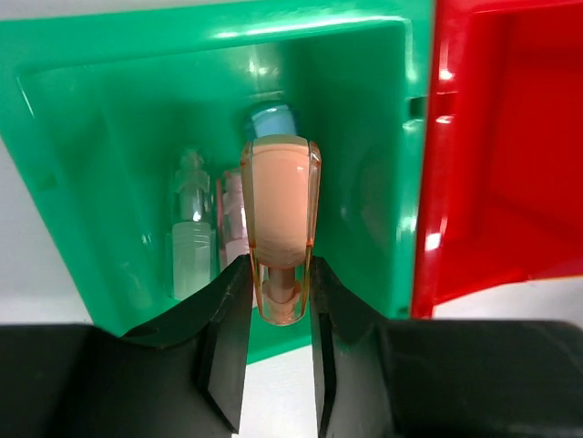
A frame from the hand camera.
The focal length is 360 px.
How far is the spot at [36, 78] from me, looking through this camera?
A: 338 millimetres
B: 178 millimetres
C: 642 millimetres
D: 94 millimetres
D
How far from the camera would you say the spot at [561, 87] is?
A: 36 millimetres
B: 176 millimetres
C: 61 millimetres
D: 104 millimetres
B
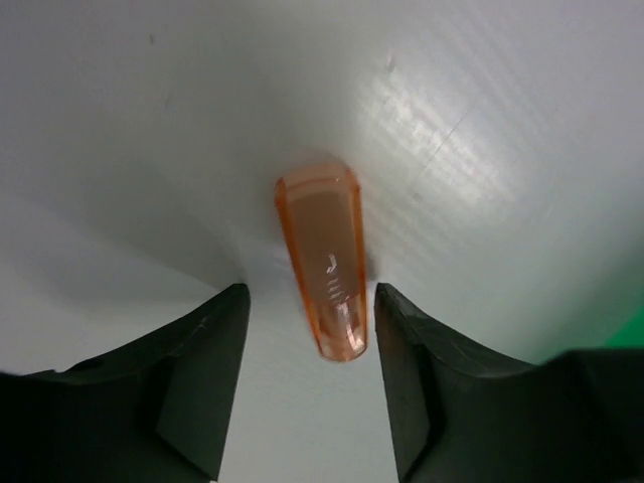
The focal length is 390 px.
How far is the spot at [428, 264] from me, looking through this camera?
A: 154 millimetres
B: 243 millimetres
A
How far from the camera would you say the spot at [494, 28] is?
A: 250 millimetres
B: 112 millimetres
C: 167 millimetres
B
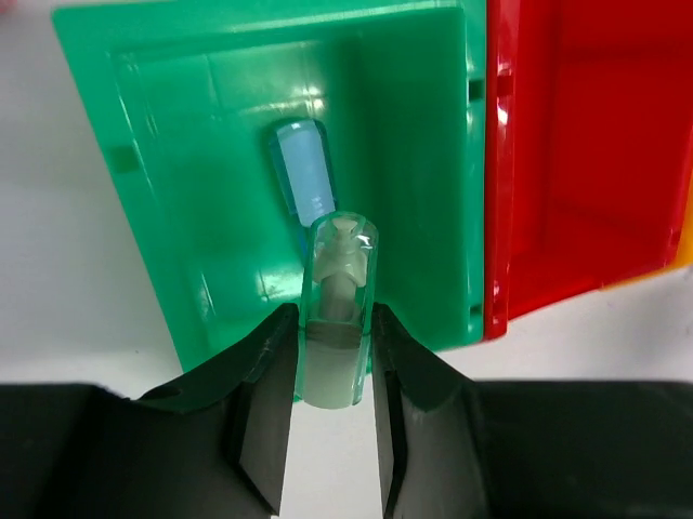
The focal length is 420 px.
How far is the spot at [49, 351] from me, looking through this camera?
A: 299 millimetres
B: 196 millimetres
B
How far from the camera would you say the spot at [393, 296] is?
A: 118 millimetres
B: 986 millimetres
C: 486 millimetres
D: 239 millimetres
D
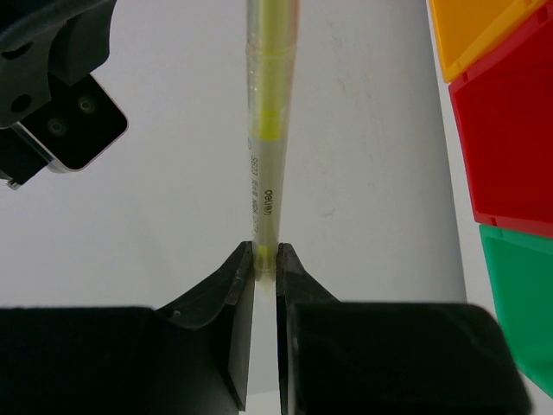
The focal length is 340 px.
How far is the spot at [244, 296] from me, looking through this camera?
A: 62 millimetres
B: 103 millimetres
B
How far from the camera would you say the spot at [234, 146] is?
A: 336 millimetres
B: 585 millimetres
B
